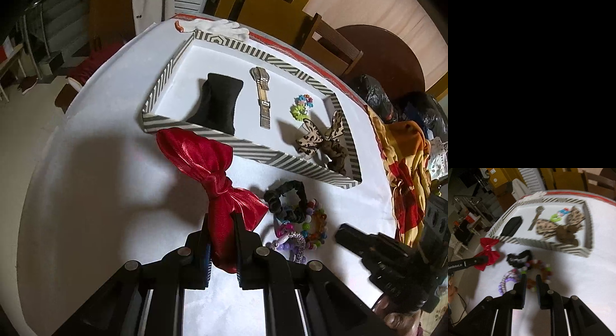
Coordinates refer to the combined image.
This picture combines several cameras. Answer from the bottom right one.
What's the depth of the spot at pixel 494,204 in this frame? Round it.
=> The depth is 209 cm.
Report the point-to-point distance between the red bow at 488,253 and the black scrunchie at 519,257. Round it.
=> They're about 8 cm apart.
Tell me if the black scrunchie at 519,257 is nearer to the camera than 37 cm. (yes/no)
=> Yes.
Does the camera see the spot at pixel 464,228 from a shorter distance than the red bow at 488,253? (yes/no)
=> No.
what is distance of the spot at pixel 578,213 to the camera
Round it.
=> 17 cm from the camera.
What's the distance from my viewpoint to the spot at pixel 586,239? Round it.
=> Looks like 16 cm.
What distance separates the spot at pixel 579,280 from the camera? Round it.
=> I'd say 13 cm.
